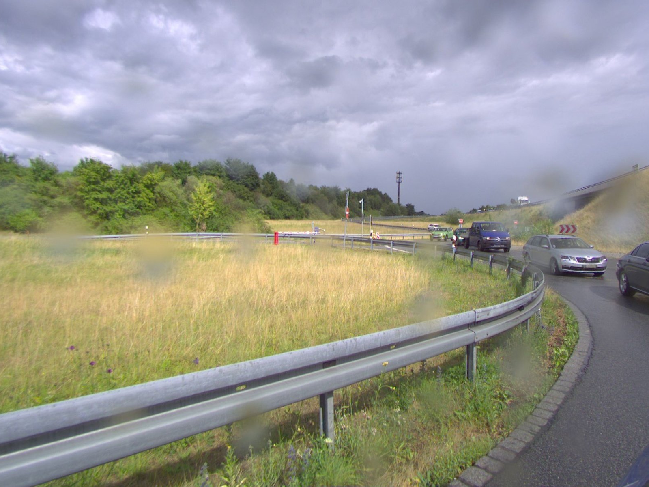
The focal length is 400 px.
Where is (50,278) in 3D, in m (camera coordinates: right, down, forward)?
(-10.78, 1.32, 16.42)

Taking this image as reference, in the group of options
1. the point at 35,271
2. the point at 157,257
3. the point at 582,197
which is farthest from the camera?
the point at 582,197

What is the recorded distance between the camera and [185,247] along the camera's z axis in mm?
28222

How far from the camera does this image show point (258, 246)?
28.0 metres

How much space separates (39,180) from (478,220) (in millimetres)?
49452

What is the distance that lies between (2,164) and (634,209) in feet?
217

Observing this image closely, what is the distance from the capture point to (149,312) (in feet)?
29.3

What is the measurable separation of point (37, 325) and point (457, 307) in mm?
8217

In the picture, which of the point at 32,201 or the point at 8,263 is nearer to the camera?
the point at 8,263

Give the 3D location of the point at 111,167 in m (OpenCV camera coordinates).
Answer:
(-25.65, -8.92, 49.90)

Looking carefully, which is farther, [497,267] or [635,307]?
[497,267]

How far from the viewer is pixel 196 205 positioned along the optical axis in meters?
49.5

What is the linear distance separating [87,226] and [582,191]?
230 feet

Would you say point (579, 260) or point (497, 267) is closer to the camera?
point (579, 260)

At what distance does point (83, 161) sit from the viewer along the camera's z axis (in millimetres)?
56054

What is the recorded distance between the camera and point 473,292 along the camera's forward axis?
10.8 metres

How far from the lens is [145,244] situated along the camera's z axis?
99.1ft

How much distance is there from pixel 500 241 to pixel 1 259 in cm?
2772

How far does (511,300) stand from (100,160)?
59531mm

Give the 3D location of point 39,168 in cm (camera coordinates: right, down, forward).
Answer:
(-3403, -869, 4985)

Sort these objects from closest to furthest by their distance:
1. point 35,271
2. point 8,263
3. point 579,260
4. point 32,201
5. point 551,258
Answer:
point 579,260, point 551,258, point 35,271, point 8,263, point 32,201

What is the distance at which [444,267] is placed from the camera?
17.0 meters

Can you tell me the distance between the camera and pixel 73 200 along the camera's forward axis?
49.2 m
